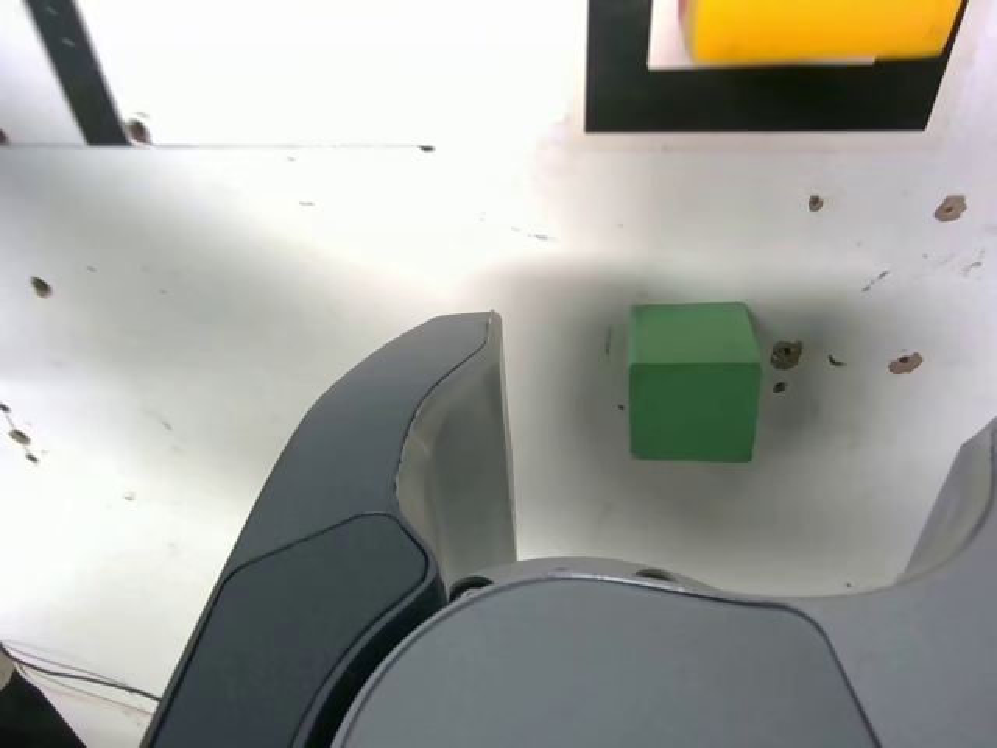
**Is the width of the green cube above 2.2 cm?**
Yes.

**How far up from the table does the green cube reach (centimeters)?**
It stands 4.0 cm high.

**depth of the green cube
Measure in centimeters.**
Around 18.7 cm.

